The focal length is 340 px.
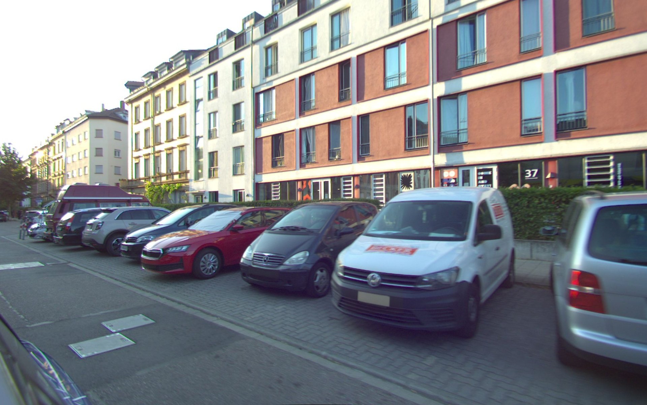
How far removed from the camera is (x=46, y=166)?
75.1 metres

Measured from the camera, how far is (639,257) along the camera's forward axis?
2.45 m

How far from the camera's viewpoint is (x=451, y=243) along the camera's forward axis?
3.92 metres

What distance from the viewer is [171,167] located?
36065 millimetres

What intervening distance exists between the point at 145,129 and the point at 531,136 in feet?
132

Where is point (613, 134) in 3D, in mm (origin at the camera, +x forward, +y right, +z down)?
(12520, 10977, -2415)

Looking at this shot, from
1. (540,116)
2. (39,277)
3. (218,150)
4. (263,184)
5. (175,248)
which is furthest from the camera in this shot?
(218,150)

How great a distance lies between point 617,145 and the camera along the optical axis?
12458 millimetres

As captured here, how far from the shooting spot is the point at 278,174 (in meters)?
24.8

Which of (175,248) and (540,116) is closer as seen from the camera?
(175,248)

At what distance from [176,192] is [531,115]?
32218mm

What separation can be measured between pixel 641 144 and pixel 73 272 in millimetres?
18237

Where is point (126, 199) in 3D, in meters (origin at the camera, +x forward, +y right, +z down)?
(15.46, -8.81, -0.10)

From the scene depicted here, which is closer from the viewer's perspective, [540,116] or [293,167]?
[540,116]

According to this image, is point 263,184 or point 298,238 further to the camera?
point 263,184

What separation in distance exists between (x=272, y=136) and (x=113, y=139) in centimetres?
4430

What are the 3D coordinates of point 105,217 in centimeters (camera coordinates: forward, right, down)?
(1142, -722, 52)

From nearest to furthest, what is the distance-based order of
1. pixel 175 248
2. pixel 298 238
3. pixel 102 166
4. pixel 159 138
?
pixel 298 238
pixel 175 248
pixel 159 138
pixel 102 166

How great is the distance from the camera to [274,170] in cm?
2509

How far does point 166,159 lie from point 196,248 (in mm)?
33653

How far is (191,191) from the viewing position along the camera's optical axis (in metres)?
32.9

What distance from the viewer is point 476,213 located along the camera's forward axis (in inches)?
212

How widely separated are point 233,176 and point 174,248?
2228 centimetres
